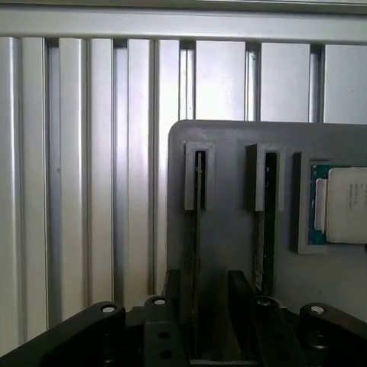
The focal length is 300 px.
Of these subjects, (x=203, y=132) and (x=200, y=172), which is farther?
(x=203, y=132)

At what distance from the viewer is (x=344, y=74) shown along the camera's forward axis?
18.3cm

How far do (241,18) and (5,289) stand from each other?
0.213 meters

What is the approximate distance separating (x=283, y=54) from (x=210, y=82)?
1.89 inches

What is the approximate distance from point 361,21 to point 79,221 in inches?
8.26

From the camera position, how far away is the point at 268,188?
0.521 feet

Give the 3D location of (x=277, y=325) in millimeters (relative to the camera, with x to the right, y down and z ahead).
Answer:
(28, 42, 88)

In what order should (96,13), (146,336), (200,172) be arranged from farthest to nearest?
1. (96,13)
2. (200,172)
3. (146,336)

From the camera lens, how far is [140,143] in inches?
7.03

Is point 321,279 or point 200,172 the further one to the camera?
point 321,279

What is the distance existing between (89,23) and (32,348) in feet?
0.551

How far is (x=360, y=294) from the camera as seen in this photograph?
182mm

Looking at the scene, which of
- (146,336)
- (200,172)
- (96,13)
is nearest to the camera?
(146,336)

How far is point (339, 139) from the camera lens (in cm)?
17.8

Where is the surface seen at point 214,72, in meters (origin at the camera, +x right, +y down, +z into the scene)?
(0.018, -0.066, 0.179)

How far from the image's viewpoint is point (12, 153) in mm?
173

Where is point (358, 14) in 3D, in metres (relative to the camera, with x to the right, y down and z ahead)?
(0.107, -0.103, 0.184)

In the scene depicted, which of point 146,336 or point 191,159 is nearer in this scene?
point 146,336

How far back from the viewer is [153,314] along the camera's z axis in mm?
97

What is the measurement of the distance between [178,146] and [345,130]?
10.0cm

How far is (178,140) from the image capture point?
175 millimetres

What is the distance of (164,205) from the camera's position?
0.591 feet
